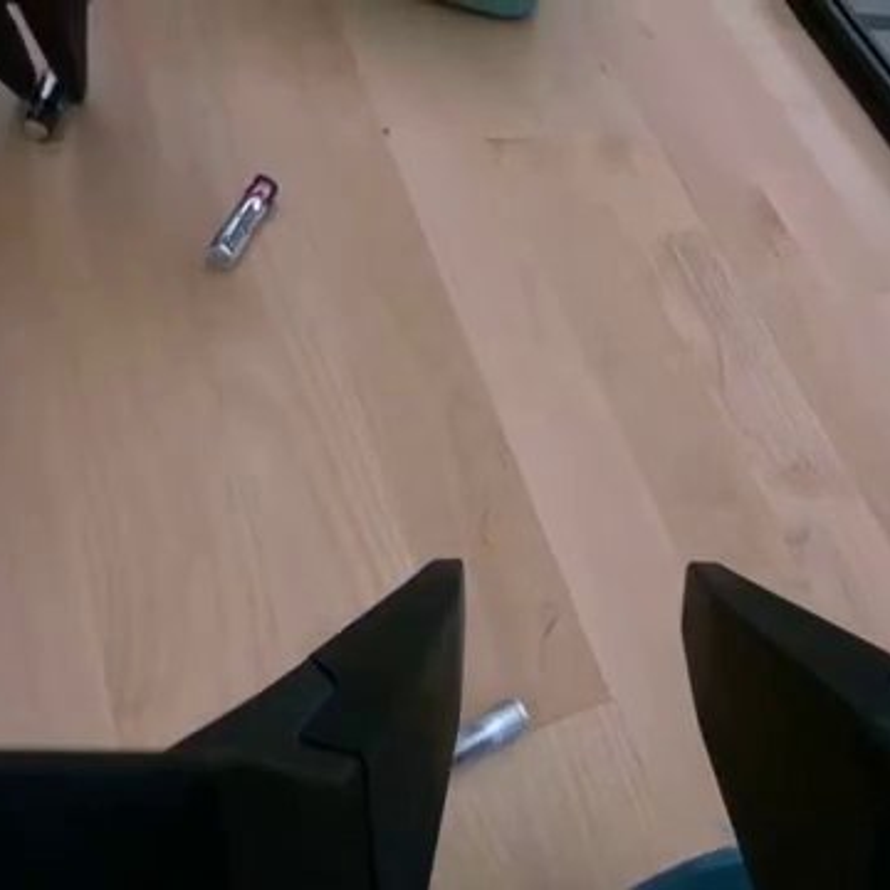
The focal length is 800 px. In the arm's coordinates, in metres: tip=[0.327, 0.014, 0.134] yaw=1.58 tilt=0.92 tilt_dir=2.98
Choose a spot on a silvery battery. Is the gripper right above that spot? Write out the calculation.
Silvery battery: at (488, 728)
Going straight down, the gripper lands at: (433, 768)
Gap right in the picture ~ 0.016 m
Gap up in the picture ~ 0.012 m
Picture right, in the arm's axes = (cos(yaw), sin(yaw)) = (cos(1.58), sin(1.58)) = (-0.009, 1.000)
Picture up, in the arm's axes = (-sin(yaw), cos(yaw)) = (-1.000, -0.009)
Move = gap right * picture right + gap up * picture up = 0.016 * (-0.009, 1.000) + 0.012 * (-1.000, -0.009) = (-0.012, 0.016) m
Target = tip + move = (0.327, 0.014) + (-0.012, 0.016) = (0.315, 0.030) m
Length of the move = sqrt((-0.012)**2 + 0.016**2) = 0.02000 m
Lined up (within 0.02 m)? 0.02000 >= 0.02, so no
